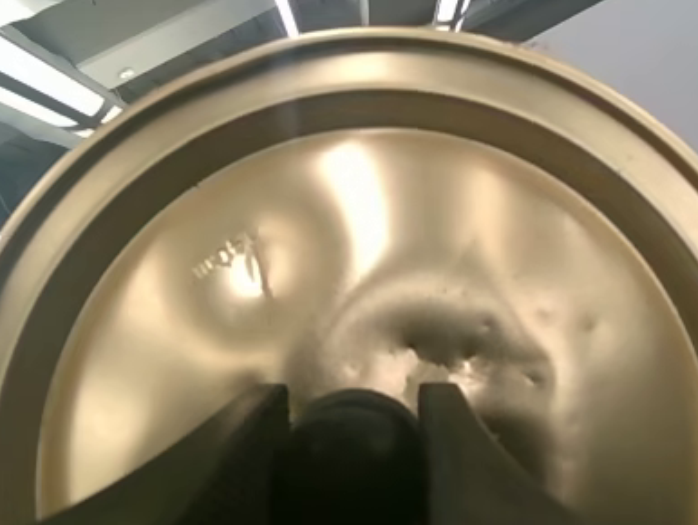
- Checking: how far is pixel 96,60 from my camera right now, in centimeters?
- 321.8 centimeters.
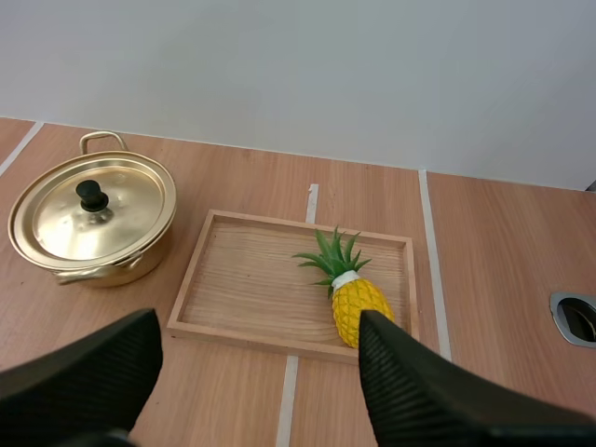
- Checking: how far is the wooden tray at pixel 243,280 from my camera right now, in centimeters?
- 41.9 centimeters.
